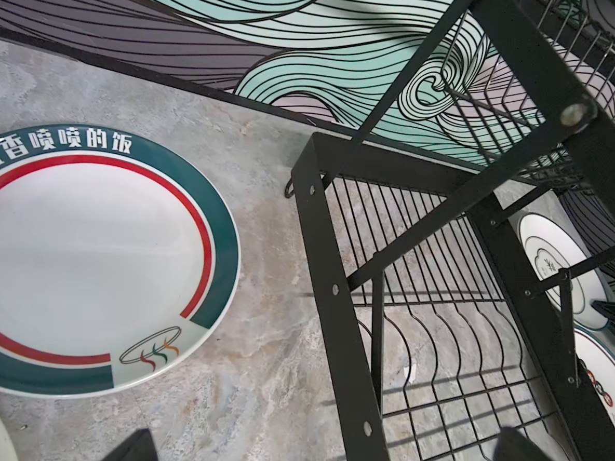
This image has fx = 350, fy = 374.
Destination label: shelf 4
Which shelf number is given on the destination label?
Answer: The destination label gives shelf 4.
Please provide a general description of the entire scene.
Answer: A black metal rack with wire shelves stands on a marbled grey and beige surface, with a large round plate to its left and further plates to its right. Behind them is a panel decorated with swirling, dark-lined waves in muted purple and pale green. Dark gripper tips appear along the lower edge of the view.
Depth estimate for pixel (489, 440), please.
Answer: 12.9 inches
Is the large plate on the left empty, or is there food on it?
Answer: The large plate on the left is empty.
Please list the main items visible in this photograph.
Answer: Several plates, a black metal wire rack, a marbled surface and a panel with a wavy pattern are visible.
Which is farther away in this picture, pixel (324, 89) or the teal-rimmed plate seen at (65, 268)?
Answer: pixel (324, 89)
dist the teal-rimmed plate seen at (65, 268) to pixel (121, 79)?
Answer: 7.9 inches
Estimate the camera's range to pixel (121, 79).
Answer: 14.3 inches
